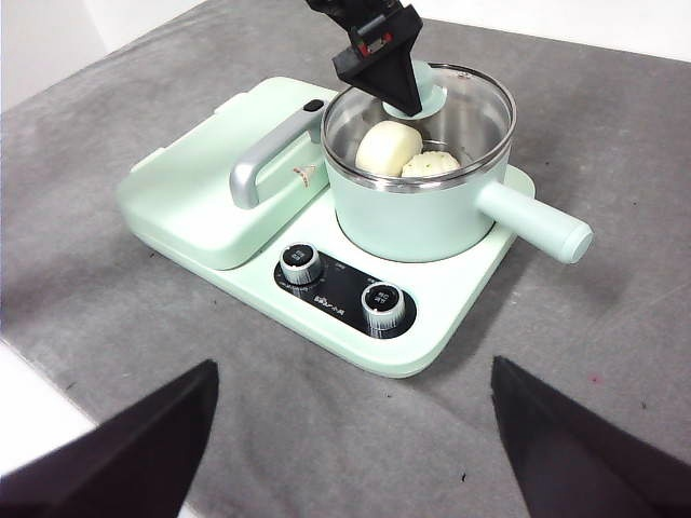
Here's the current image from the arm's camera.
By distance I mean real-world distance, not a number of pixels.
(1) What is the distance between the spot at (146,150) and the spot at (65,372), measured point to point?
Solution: Around 339 mm.
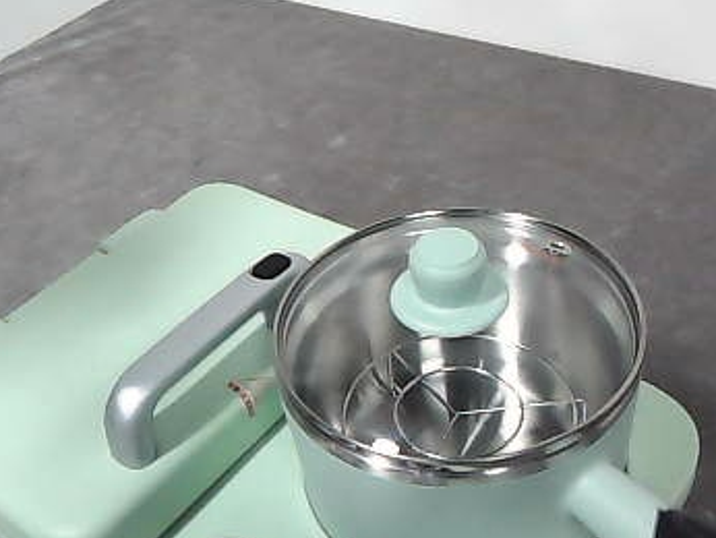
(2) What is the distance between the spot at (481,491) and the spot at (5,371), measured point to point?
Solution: Around 275 mm.
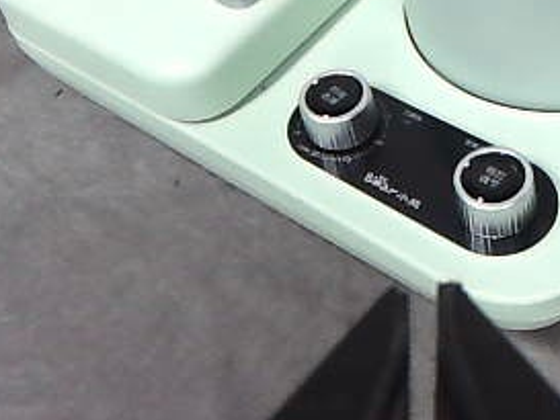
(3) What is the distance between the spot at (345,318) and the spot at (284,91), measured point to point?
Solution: Around 111 mm.
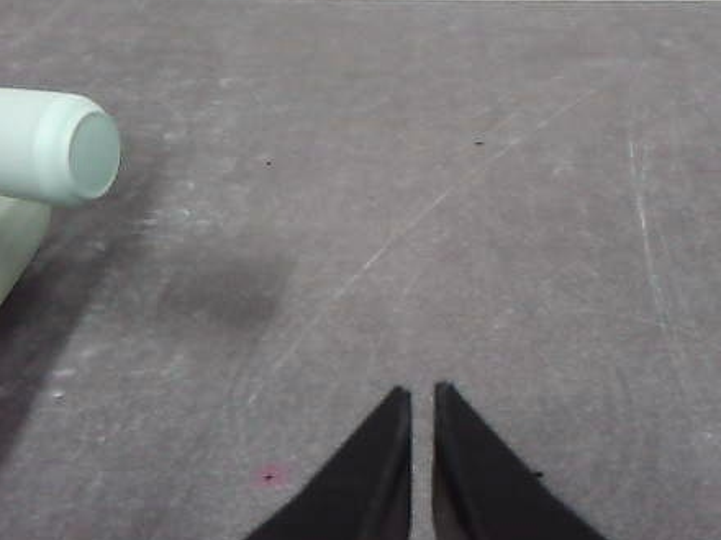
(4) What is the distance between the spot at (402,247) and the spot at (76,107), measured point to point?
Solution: Around 187 mm.
